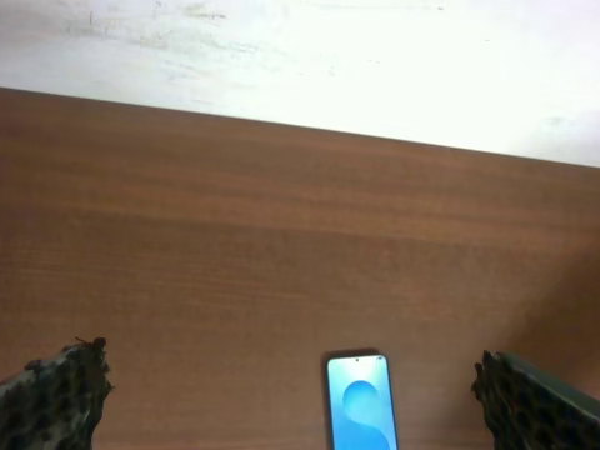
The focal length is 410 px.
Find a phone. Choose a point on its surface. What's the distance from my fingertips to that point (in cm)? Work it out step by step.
Where the fingertips would meet: pixel (296, 369), depth ≈ 9.5 cm
Phone: pixel (359, 385), depth ≈ 46.8 cm
Forward = object depth − fingertip depth = 46.8 − 9.5 = 37.3 cm
Right of the fingertips ≈ 6.8 cm
Down from the fingertips ≈ 15.1 cm
Distance = √(forward² + right² + down²) = √(37.3² + 6.8² + 15.1²) = 40.8 cm
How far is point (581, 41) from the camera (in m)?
0.40
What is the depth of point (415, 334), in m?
0.51
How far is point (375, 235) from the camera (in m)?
0.54
